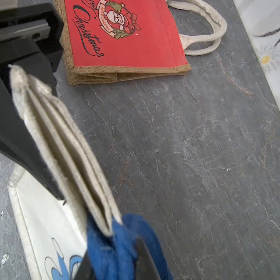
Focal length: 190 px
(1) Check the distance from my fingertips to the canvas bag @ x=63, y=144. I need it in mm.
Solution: 56
